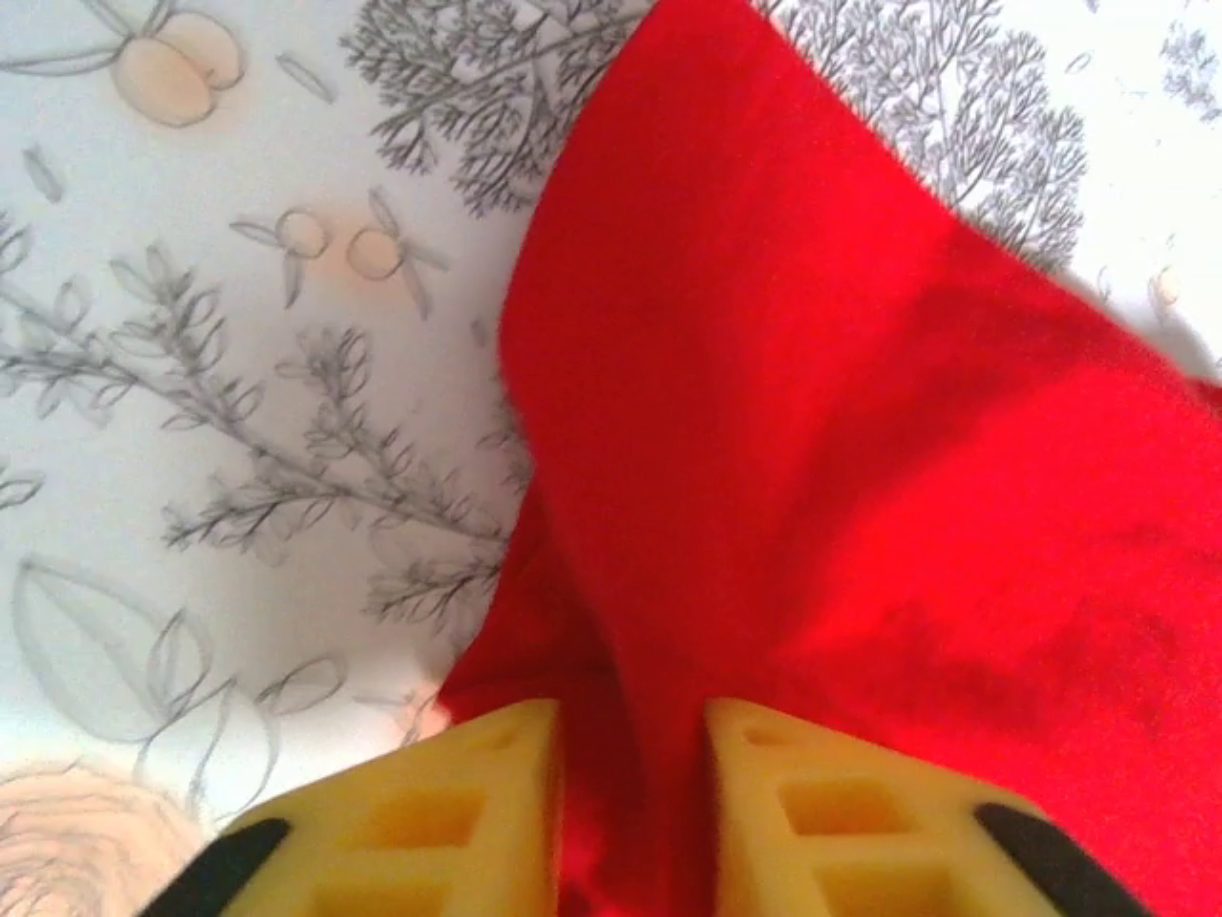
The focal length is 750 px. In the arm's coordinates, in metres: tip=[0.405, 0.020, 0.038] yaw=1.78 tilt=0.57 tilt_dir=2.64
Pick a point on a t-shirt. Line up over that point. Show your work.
T-shirt: pixel (839, 423)
Where the gripper would land: (631, 732)
Error right in the image: about 0.042 m
Error up in the image: about 0.039 m
Image right, in the arm's axes = (cos(yaw), sin(yaw)) = (cos(1.78), sin(1.78)) = (-0.208, 0.978)
Image up, in the arm's axes = (-sin(yaw), cos(yaw)) = (-0.978, -0.208)
Move = error right * image right + error up * image up = 0.042 * (-0.208, 0.978) + 0.039 * (-0.978, -0.208) = (-0.047, 0.033) m
New position = tip + move = (0.405, 0.020) + (-0.047, 0.033) = (0.358, 0.053) m
Distance to move = sqrt((-0.047)^2 + 0.033^2) = 0.057 m
Lined up before moving (within 0.02 m)? 0.057 >= 0.02, so no
